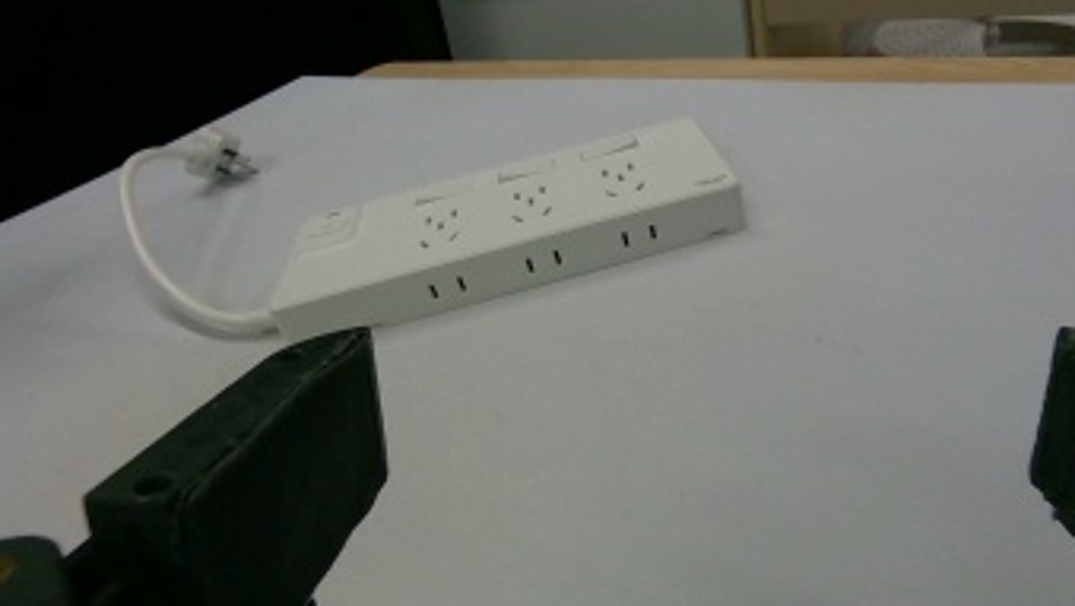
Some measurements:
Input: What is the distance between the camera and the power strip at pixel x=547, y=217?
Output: 30.9 cm
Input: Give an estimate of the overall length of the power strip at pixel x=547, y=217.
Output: 20.8 cm
